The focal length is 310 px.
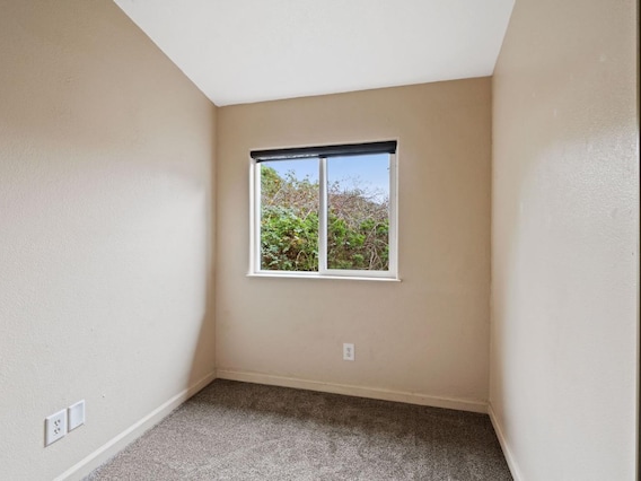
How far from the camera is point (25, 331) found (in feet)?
4.54

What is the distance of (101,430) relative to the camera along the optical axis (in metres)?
1.69

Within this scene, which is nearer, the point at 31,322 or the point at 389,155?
the point at 31,322

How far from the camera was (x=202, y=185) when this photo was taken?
2476mm

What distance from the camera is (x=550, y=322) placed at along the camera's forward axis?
1.09 m

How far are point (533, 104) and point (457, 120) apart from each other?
841 millimetres

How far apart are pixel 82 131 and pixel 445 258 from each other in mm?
2207

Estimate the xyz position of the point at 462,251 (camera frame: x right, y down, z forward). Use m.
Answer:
(0.96, 0.07, 2.07)

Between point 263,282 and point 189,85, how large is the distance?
1569 millimetres

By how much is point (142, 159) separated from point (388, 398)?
89.6 inches

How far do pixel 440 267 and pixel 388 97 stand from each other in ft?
4.12

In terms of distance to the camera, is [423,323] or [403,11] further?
[423,323]

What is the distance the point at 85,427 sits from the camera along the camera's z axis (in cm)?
161

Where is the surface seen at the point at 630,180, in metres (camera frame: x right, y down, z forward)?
(0.70, -0.14, 0.68)

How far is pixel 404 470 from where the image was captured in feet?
5.15

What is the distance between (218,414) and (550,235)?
2.15 m

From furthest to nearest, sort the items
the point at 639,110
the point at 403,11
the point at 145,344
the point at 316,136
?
the point at 316,136 → the point at 145,344 → the point at 403,11 → the point at 639,110

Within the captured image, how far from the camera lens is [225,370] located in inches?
103

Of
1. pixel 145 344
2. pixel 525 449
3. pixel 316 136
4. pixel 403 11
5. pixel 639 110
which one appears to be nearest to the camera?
pixel 639 110

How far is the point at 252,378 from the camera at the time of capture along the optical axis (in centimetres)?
254

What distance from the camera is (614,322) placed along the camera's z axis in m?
0.73

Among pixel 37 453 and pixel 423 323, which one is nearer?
pixel 37 453

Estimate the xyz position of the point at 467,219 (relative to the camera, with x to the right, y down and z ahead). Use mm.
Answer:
(993, -140, 2059)
